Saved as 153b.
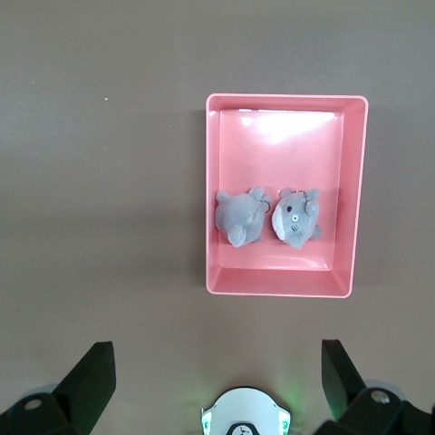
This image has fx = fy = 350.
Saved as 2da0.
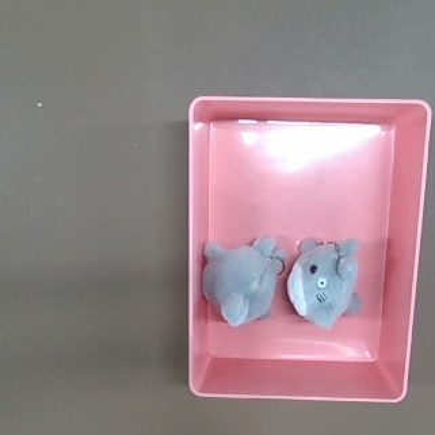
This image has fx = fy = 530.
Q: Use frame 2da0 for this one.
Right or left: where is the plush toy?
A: right
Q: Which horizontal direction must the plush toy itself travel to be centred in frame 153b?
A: left
